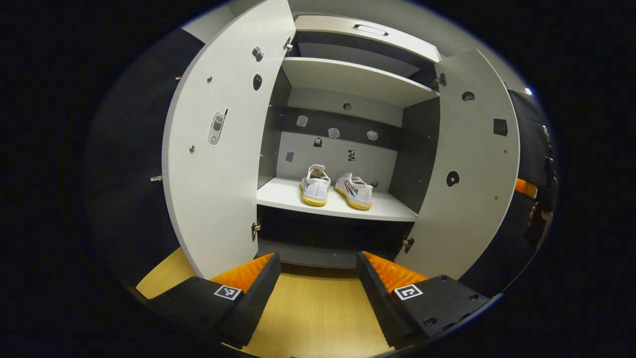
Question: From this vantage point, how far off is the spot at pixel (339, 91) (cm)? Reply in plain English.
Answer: Around 53.4 centimetres.

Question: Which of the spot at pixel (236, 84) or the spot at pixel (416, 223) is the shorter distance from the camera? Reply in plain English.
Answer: The spot at pixel (236, 84) is closer to the camera.

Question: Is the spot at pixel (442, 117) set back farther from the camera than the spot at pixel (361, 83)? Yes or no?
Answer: no

